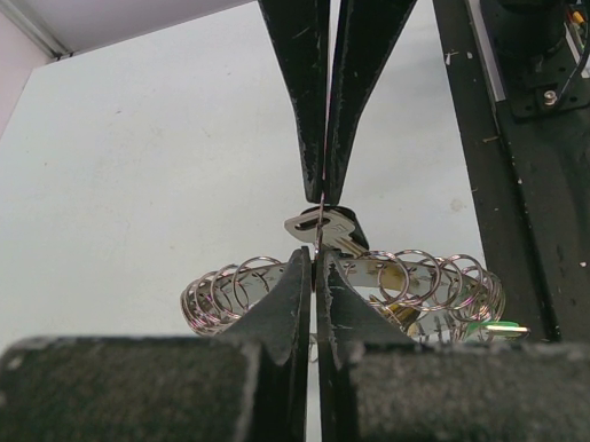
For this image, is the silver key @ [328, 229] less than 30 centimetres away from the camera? yes
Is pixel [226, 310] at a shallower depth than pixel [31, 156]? yes
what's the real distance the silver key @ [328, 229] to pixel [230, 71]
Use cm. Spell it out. fifty-two centimetres
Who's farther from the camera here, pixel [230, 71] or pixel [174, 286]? pixel [230, 71]
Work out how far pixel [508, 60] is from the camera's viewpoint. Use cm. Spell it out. forty-five centimetres
